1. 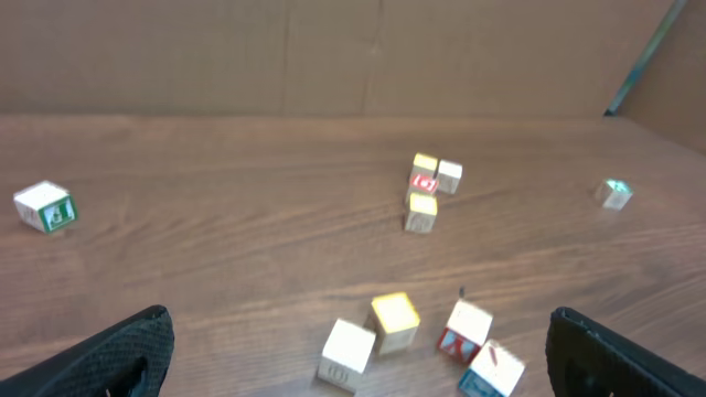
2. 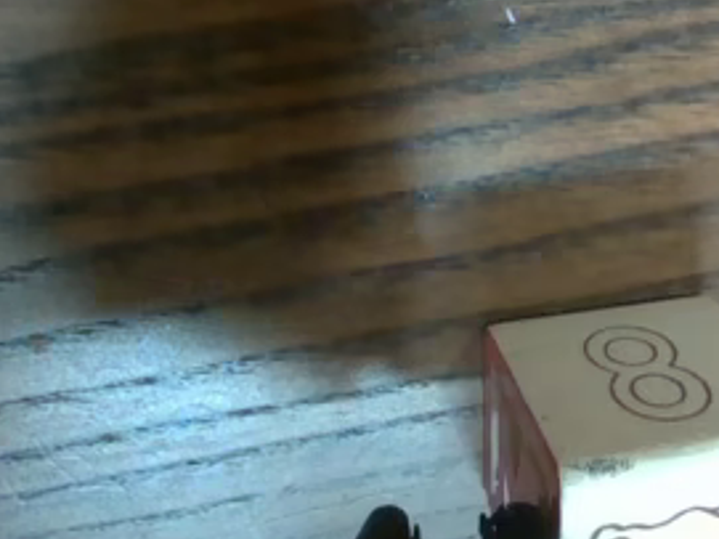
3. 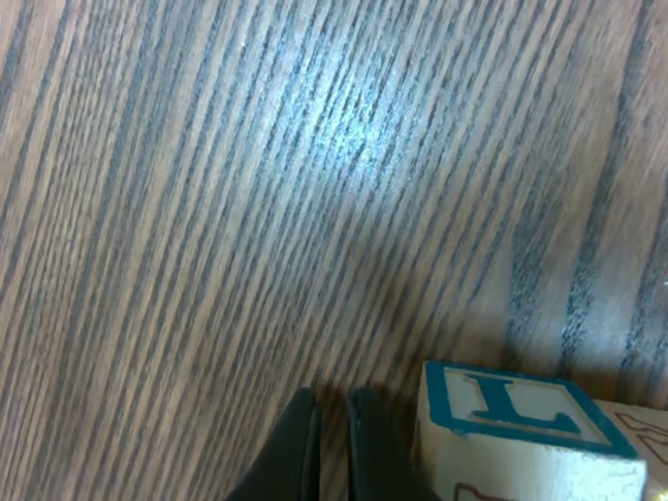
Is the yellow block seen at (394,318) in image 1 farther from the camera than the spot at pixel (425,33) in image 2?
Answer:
Yes
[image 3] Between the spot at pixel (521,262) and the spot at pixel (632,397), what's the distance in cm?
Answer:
3.4
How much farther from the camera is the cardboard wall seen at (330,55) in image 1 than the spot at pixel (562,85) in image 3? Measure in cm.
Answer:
49.0
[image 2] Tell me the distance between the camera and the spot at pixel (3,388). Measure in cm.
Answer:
10.6
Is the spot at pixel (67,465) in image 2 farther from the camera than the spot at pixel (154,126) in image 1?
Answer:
No
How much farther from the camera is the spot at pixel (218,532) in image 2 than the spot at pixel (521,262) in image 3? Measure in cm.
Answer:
2.9
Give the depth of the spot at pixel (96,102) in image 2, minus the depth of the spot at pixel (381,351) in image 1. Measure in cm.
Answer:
-18.8
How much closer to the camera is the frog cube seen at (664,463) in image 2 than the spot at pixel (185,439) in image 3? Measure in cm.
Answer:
2.4
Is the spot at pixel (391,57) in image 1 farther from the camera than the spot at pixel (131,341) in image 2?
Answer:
Yes
